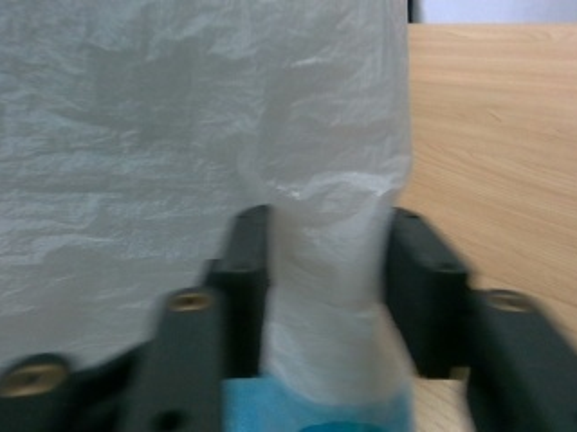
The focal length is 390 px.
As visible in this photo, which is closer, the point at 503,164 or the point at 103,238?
the point at 103,238

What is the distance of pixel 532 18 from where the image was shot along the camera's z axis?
1491 mm

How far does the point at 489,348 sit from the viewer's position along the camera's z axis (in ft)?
0.204

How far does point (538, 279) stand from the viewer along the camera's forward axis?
0.185 m

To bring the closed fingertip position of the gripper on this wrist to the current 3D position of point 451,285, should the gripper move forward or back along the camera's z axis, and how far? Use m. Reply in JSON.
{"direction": "back", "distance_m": 0.040}

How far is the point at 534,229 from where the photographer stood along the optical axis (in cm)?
20.8

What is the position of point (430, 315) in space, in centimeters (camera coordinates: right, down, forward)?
(2.7, 1.9, 7.3)

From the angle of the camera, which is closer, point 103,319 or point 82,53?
point 82,53

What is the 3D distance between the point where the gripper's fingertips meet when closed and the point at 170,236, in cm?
7.0

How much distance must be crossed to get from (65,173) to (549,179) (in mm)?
258

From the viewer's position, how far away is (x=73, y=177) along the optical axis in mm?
155

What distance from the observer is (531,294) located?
0.180 metres

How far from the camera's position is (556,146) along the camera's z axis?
0.841ft

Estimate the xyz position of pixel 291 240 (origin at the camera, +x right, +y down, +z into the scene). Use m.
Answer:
(0.001, 0.006, 0.102)

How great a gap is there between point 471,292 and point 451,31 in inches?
19.12

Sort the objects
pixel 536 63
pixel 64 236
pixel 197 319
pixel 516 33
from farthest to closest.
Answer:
1. pixel 516 33
2. pixel 536 63
3. pixel 64 236
4. pixel 197 319

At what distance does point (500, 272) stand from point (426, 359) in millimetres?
143

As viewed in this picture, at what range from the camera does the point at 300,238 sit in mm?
100

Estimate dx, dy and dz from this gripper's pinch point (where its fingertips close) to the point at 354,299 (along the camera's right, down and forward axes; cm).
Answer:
(0.7, 1.5, -1.4)

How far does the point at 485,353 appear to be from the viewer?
6.4cm

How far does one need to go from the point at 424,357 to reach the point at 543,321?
2.2 cm

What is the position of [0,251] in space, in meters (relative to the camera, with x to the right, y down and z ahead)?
(-0.115, 0.014, 0.156)

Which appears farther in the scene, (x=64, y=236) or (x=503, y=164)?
(x=503, y=164)

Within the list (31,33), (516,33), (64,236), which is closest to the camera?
(31,33)

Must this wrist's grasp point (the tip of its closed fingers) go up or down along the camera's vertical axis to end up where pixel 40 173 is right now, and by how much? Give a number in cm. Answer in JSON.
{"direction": "up", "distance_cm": 2.3}

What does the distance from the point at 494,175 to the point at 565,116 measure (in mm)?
89

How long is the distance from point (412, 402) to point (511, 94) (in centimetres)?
27.6
